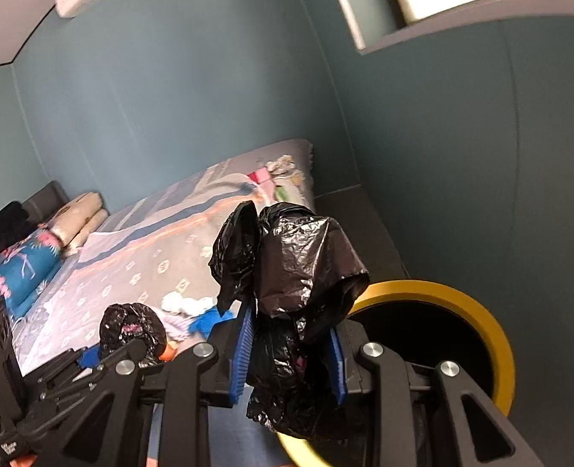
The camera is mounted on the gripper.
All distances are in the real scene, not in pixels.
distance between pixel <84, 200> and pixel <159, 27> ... 150 cm.
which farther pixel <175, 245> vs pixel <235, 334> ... Pixel <175, 245>.
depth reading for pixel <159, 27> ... 122 cm.
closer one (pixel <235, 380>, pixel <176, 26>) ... Pixel <235, 380>.
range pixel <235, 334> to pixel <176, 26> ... 198 cm.
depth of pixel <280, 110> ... 159 cm.
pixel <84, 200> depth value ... 172 cm.
